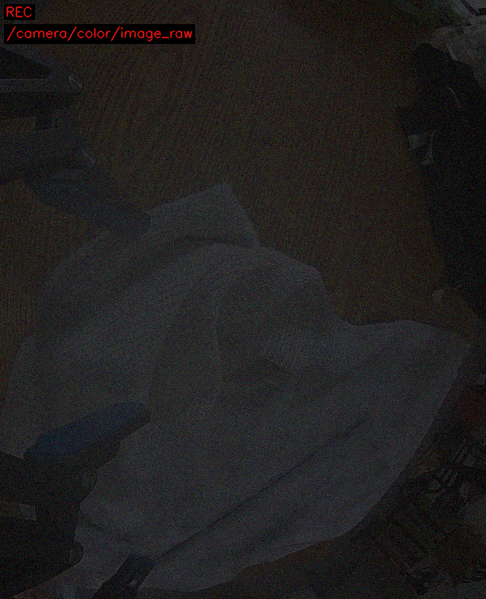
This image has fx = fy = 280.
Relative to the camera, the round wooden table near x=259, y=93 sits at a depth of 0.16m.
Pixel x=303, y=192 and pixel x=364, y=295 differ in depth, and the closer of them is pixel x=303, y=192.
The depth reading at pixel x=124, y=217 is 0.09m.
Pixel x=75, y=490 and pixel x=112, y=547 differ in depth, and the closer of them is pixel x=75, y=490.
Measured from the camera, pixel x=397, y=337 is 0.27m away.
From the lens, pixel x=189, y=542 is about 0.24m away.
